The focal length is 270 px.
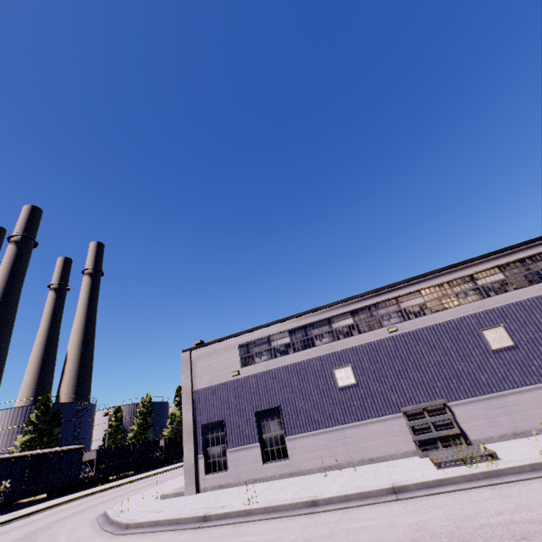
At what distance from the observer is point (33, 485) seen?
31703 millimetres

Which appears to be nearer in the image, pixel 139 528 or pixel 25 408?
pixel 139 528

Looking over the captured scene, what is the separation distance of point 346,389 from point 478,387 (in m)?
5.80

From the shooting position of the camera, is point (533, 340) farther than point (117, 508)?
No

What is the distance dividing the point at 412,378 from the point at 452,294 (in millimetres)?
4922

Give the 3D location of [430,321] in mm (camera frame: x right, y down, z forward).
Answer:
(8247, 2603, 14000)

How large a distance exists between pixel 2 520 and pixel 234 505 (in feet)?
84.9

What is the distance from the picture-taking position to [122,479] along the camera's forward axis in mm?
38719

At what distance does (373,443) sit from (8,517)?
3214 centimetres

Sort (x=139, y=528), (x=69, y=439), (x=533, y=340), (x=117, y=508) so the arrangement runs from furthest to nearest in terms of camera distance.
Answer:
1. (x=69, y=439)
2. (x=117, y=508)
3. (x=533, y=340)
4. (x=139, y=528)

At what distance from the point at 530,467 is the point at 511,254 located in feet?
33.3

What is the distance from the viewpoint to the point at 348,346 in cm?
1493

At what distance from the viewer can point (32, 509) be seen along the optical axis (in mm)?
24906

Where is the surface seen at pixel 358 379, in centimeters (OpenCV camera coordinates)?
(456, 566, 1409)

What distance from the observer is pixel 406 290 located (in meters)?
15.0

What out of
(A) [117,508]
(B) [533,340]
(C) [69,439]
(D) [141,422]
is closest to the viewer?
(B) [533,340]

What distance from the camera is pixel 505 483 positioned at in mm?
7570

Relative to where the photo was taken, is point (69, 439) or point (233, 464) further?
point (69, 439)

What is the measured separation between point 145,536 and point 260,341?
31.9 feet

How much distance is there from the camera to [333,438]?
44.1ft

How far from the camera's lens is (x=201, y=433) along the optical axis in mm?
15914

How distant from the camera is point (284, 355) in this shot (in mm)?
16172

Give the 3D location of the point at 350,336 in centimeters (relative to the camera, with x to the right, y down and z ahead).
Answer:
(446, 370, 1526)
